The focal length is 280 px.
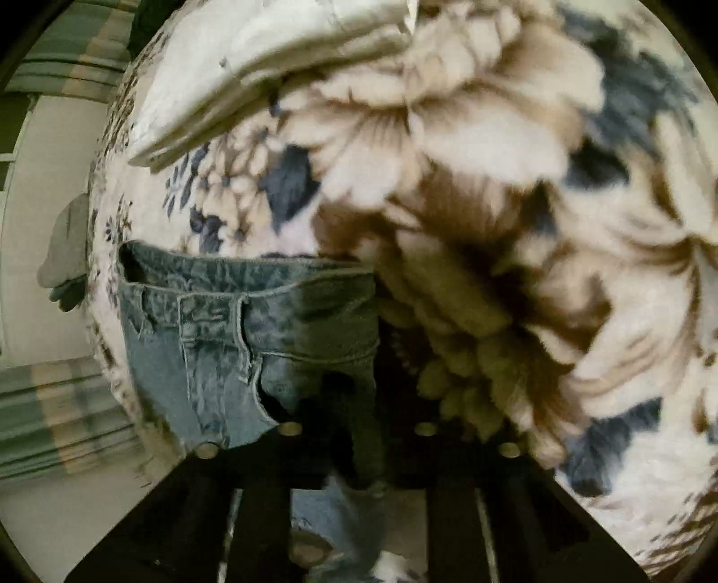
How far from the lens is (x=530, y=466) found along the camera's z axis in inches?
2.20

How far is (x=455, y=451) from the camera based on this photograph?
0.212 ft

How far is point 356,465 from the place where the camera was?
81mm

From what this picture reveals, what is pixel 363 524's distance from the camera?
81 mm
